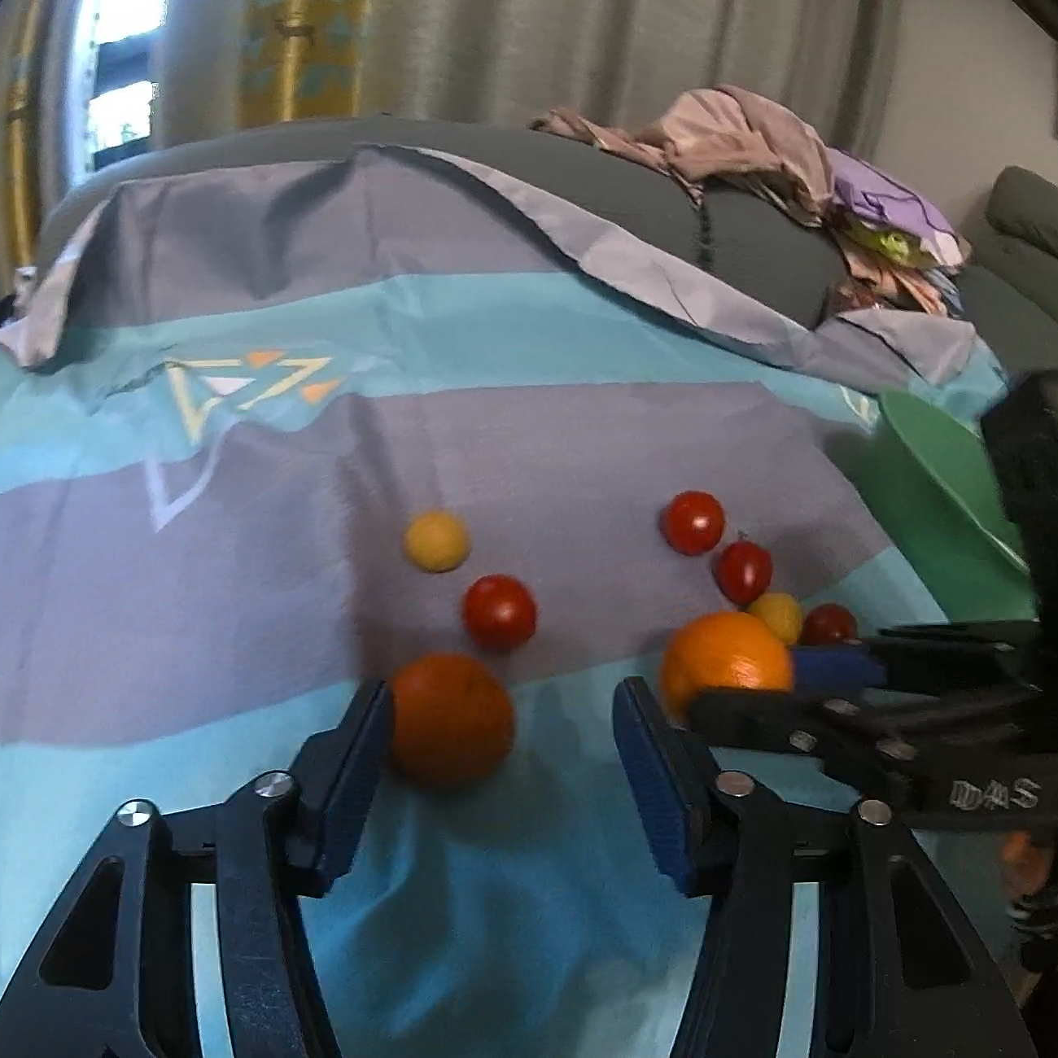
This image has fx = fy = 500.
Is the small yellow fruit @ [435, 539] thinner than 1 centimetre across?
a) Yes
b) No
b

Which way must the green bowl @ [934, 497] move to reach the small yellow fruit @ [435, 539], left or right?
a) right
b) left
b

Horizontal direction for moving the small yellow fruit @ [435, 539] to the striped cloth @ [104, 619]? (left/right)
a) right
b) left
b

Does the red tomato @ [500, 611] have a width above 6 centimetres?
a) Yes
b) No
b

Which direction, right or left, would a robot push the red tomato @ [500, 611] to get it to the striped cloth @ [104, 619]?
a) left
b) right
a

